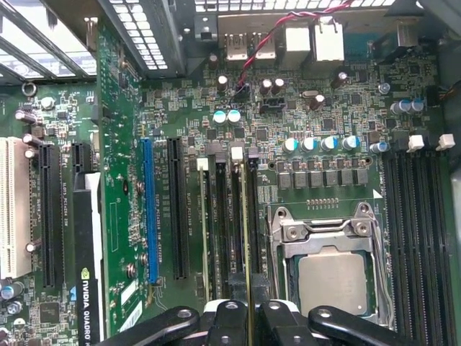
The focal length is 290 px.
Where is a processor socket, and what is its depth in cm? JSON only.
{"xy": [332, 280], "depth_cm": 18.1}
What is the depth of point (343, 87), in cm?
19.6
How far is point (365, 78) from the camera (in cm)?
19.6
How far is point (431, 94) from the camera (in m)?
0.196
